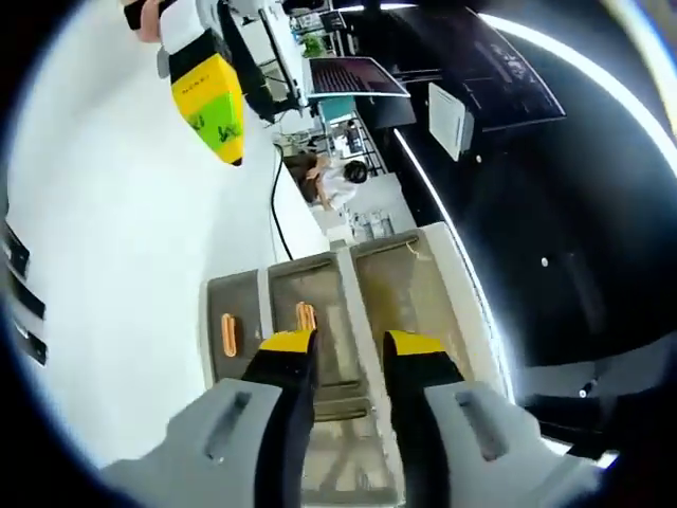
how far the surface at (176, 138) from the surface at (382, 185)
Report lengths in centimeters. 555.4
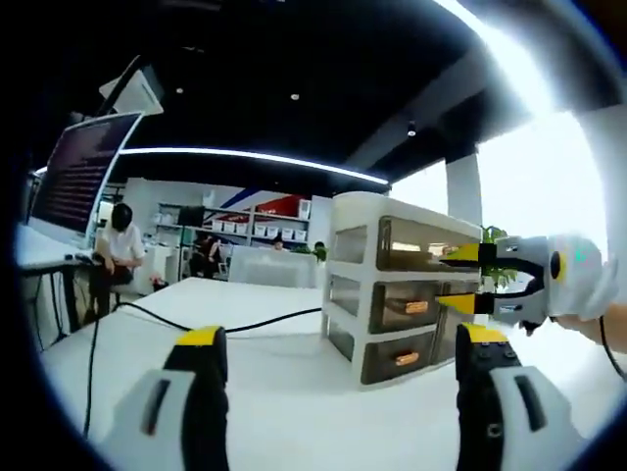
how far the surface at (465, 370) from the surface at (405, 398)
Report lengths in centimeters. 16.8
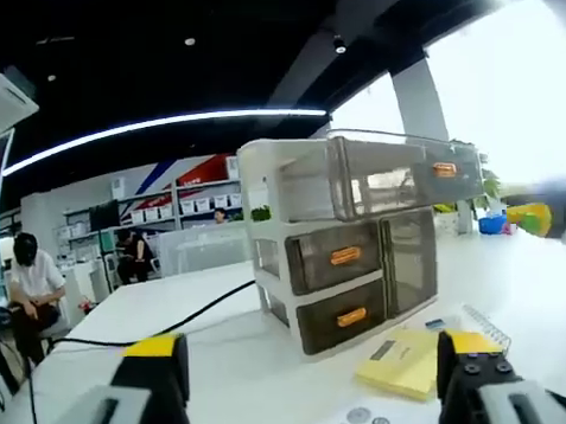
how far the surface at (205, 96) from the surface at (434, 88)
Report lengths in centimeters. 294.7
